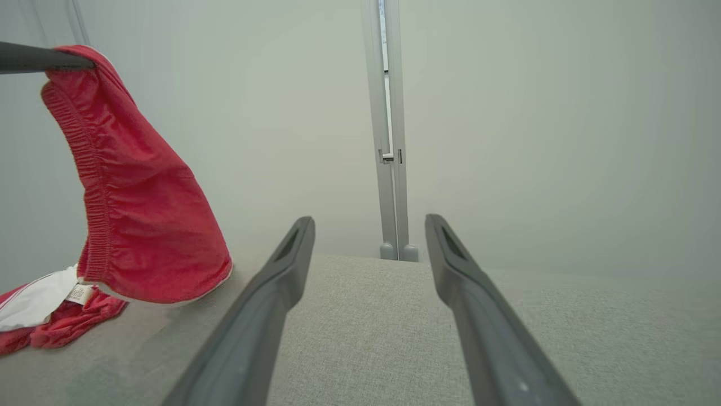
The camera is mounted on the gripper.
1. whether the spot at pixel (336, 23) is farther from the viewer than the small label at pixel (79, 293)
Yes
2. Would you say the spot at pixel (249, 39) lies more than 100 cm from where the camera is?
No
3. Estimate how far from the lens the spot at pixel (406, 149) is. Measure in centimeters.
About 67.9 cm
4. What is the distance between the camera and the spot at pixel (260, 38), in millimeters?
About 711 mm
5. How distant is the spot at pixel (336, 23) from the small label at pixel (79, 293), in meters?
About 0.694 m
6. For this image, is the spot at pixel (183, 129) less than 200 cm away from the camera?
Yes
